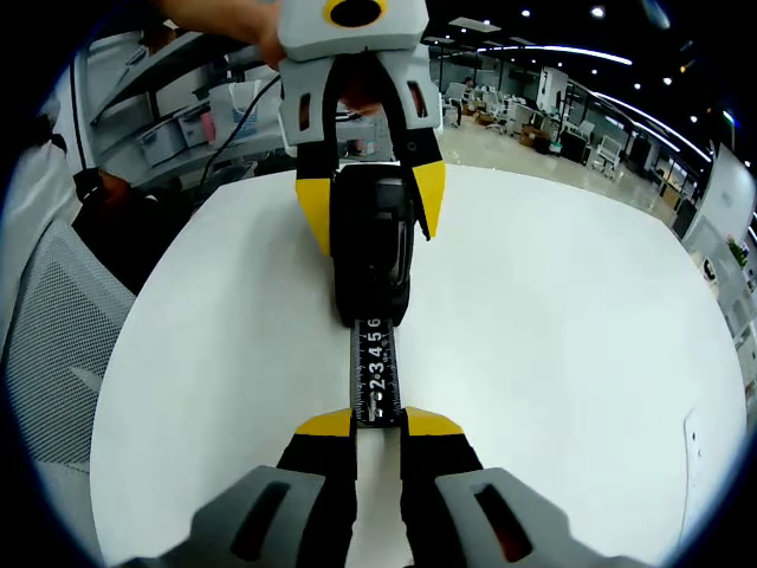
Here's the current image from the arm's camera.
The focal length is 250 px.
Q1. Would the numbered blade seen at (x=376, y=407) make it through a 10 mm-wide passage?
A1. no

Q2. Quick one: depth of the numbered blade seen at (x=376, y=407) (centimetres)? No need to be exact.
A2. 12 cm

